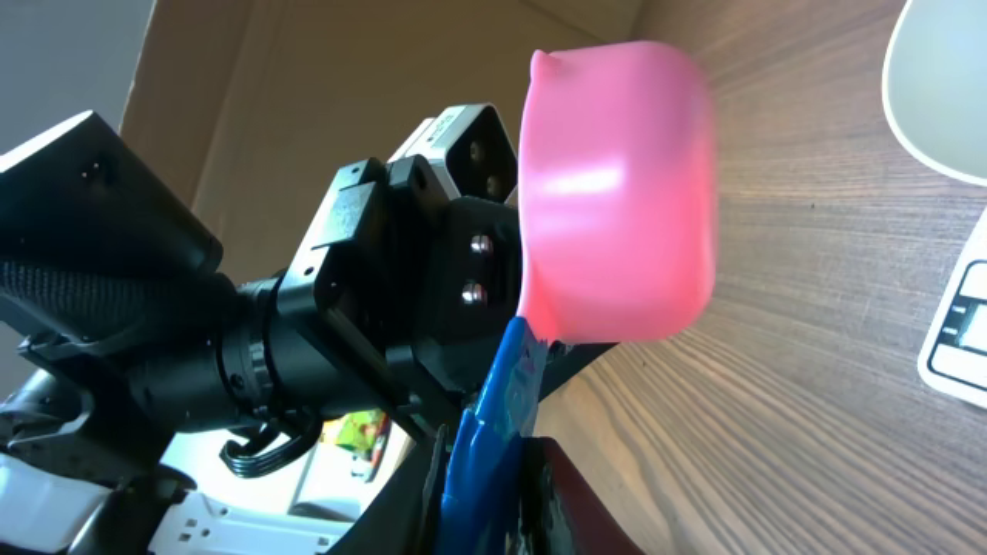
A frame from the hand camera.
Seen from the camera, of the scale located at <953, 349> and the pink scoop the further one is the scale.
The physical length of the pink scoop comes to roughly 6.6 centimeters.
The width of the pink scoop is 3.9 centimeters.
